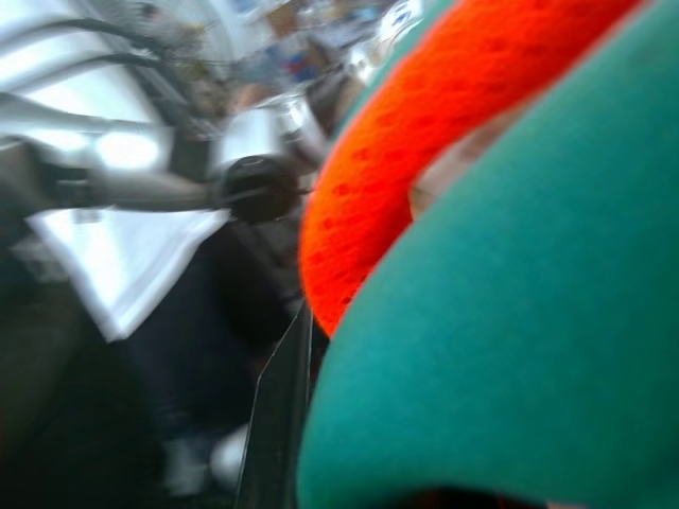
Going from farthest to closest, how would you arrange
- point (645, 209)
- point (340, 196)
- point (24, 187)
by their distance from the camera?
point (24, 187) → point (340, 196) → point (645, 209)

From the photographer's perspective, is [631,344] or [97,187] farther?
[97,187]

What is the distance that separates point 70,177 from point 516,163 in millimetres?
302

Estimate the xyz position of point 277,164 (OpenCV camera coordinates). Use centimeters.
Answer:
(-3.9, -6.3, 29.2)

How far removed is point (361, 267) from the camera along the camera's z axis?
0.220ft

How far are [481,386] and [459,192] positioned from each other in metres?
0.024

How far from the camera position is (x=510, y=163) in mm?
49

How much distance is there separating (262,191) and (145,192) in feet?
0.275

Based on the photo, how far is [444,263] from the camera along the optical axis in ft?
0.170

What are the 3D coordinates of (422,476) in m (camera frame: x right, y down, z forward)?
(0.012, 0.030, 0.056)

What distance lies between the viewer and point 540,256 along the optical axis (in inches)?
1.87

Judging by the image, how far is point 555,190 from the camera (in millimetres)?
47

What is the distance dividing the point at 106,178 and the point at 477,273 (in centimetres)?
29.8

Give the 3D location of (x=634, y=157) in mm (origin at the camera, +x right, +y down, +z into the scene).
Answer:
(32, -10, 44)

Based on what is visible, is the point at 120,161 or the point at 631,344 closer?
the point at 631,344

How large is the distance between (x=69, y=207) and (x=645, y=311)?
0.322m

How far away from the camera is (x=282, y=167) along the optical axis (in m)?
0.294

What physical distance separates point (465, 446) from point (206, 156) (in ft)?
1.021

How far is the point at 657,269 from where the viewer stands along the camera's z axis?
0.045m

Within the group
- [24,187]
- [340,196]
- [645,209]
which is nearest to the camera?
[645,209]

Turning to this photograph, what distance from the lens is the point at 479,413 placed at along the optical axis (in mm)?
51

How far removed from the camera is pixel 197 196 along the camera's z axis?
1.037ft

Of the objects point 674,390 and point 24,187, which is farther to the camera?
point 24,187
